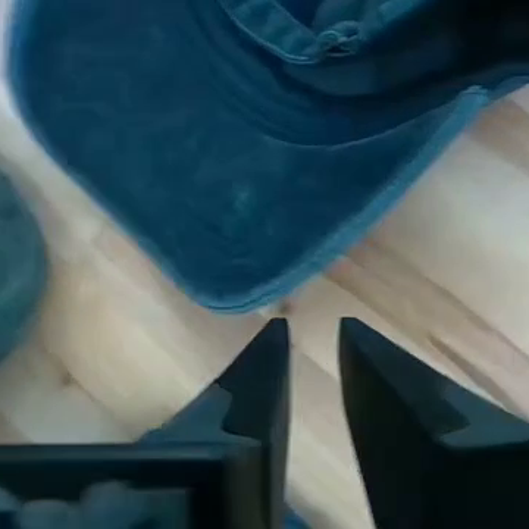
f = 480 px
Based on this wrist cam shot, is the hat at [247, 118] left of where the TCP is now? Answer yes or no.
Yes
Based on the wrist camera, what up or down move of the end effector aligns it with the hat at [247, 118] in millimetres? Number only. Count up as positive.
+41
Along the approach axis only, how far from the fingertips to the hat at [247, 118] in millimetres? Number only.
123
